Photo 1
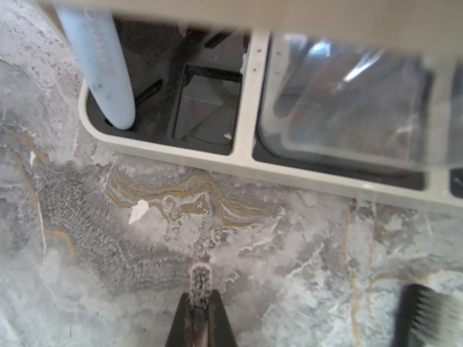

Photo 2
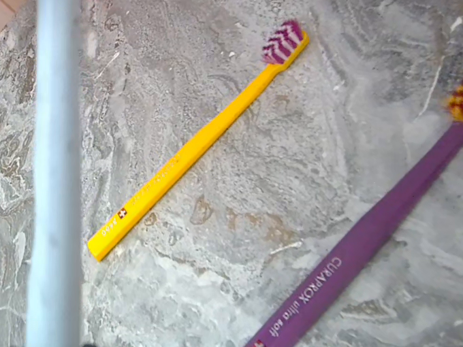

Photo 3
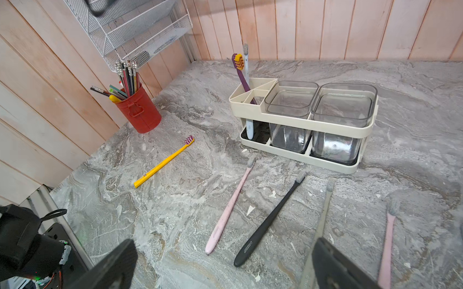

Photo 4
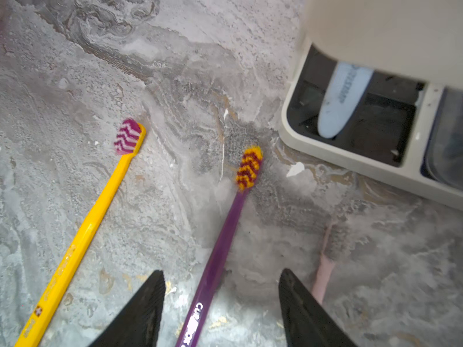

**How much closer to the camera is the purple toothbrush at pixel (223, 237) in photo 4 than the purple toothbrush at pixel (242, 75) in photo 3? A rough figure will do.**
21 cm

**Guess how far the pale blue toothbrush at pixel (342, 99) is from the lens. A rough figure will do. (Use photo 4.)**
10 cm

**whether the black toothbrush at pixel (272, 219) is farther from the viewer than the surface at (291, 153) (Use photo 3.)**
no

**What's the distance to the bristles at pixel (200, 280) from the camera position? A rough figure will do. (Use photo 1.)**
9 cm

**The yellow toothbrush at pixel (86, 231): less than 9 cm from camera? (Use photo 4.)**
no

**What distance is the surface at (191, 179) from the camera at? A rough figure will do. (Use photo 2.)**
29 cm

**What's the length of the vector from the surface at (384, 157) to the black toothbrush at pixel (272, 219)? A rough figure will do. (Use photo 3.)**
22 cm

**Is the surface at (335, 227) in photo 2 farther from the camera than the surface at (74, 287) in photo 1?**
yes

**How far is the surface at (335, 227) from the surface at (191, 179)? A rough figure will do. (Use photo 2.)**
8 cm

